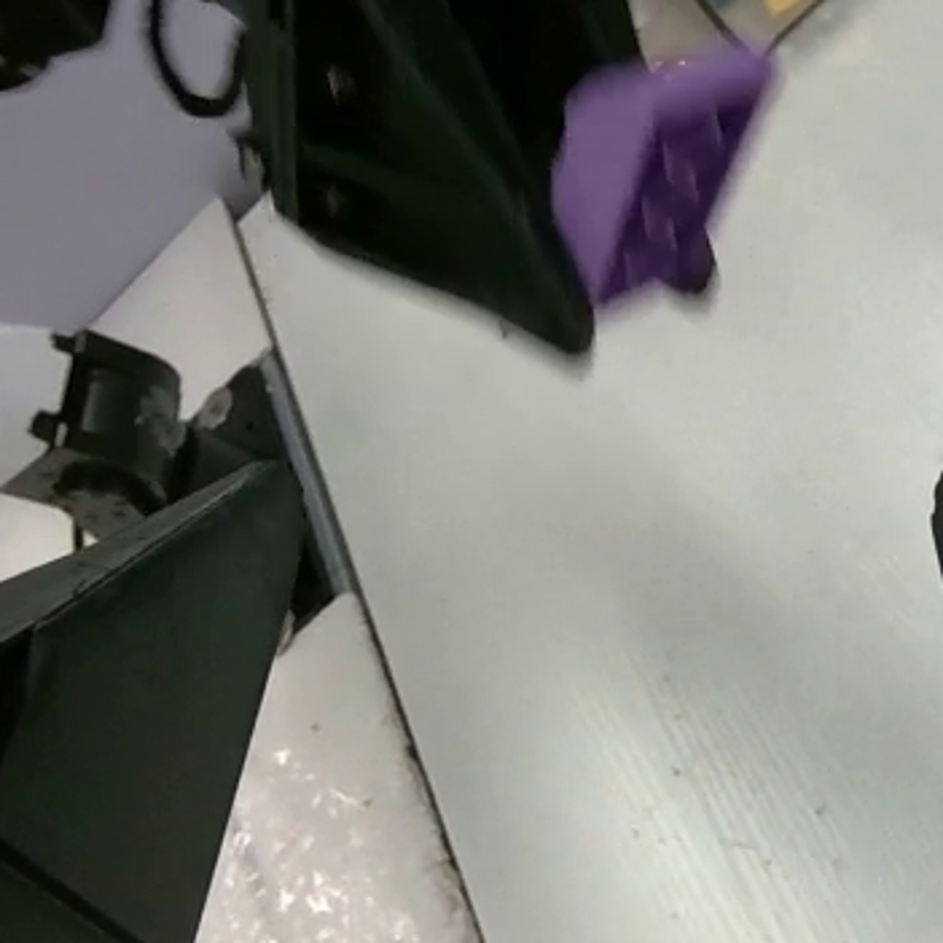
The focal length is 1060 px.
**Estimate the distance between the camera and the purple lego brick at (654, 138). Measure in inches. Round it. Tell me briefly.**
Around 7 in.

